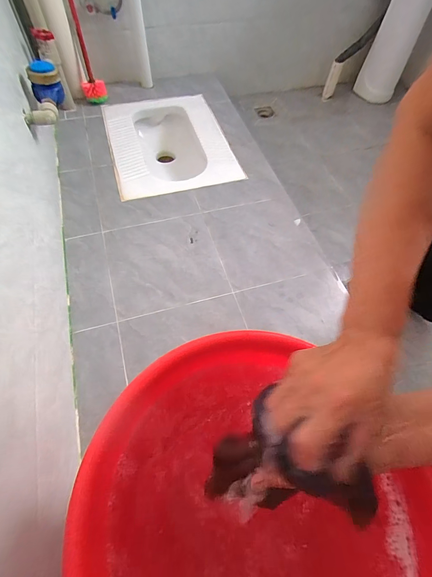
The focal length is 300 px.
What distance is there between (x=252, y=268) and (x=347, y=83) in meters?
1.530

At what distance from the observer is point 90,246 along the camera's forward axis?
0.920m

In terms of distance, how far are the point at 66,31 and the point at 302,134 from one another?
114.8 cm

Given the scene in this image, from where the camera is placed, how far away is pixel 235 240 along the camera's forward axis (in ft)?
3.036

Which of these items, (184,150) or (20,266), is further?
(184,150)

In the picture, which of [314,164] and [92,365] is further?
[314,164]

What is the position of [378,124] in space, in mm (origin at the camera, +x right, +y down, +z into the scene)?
(799, -806, 1496)

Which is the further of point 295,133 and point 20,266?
point 295,133

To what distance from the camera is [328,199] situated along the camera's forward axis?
47.49 inches

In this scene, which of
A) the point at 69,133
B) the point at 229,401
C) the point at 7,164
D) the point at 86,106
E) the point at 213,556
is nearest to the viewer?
the point at 213,556

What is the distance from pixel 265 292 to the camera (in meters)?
0.819

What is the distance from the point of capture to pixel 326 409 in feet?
0.808

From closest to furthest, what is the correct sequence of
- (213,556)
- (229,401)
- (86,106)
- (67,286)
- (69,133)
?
(213,556)
(229,401)
(67,286)
(69,133)
(86,106)

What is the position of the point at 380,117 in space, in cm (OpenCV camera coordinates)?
(83.6, -86.9, 154.3)

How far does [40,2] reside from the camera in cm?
123.4

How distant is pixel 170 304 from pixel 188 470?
1.575ft

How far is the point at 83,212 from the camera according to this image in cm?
99.0

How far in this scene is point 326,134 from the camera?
1467 mm

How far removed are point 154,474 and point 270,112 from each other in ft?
5.791

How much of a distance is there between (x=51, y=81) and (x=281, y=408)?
117.3 centimetres

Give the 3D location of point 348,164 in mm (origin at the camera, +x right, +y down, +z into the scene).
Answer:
(597, -558, 1375)

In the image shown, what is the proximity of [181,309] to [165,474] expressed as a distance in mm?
463

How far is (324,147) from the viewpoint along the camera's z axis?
55.69 inches
